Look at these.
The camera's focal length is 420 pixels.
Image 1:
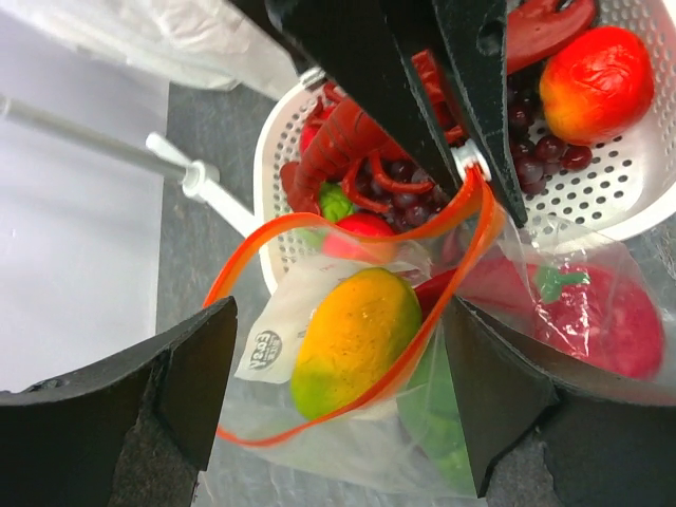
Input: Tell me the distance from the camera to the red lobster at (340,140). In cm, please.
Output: 33.7 centimetres
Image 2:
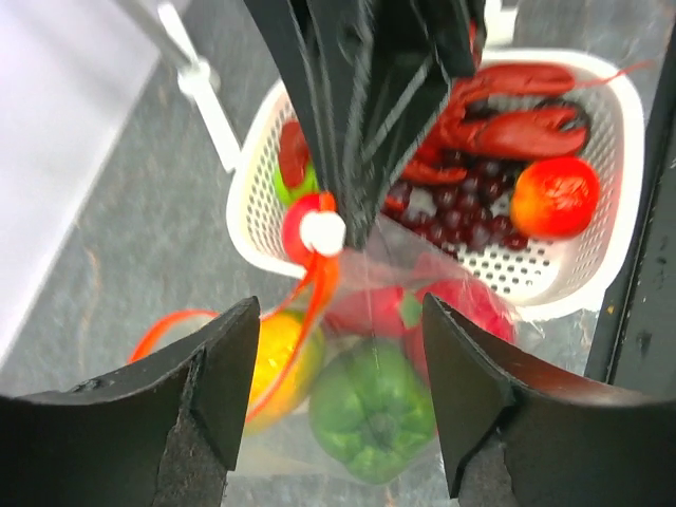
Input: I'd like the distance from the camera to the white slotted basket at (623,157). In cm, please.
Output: 31.7 centimetres
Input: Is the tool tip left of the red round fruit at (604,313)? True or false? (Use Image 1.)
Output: true
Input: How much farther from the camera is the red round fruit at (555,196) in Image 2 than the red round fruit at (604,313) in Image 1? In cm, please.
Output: 13.9 centimetres
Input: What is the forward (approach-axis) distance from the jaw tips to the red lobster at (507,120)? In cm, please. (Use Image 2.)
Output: 22.3 centimetres
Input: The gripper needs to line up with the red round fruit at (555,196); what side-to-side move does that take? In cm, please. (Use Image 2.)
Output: right by 17.1 centimetres
